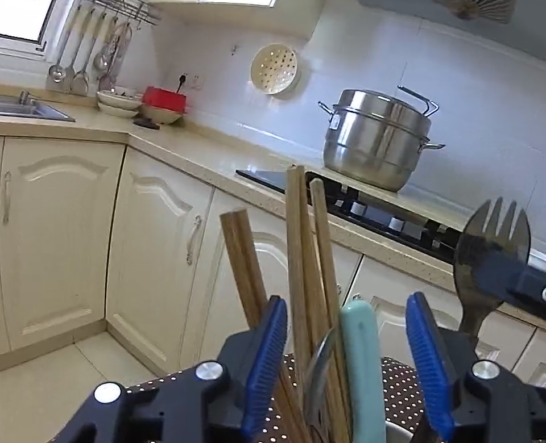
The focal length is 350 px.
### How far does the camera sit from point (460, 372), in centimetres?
Close to 7.7 centimetres.

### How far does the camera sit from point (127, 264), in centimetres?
Close to 109.4 centimetres.

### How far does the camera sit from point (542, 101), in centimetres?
Close to 89.0 centimetres.

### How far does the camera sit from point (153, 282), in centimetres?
Close to 103.4 centimetres.

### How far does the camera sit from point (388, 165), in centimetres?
Close to 88.3 centimetres.

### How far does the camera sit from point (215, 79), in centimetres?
Close to 153.8 centimetres.

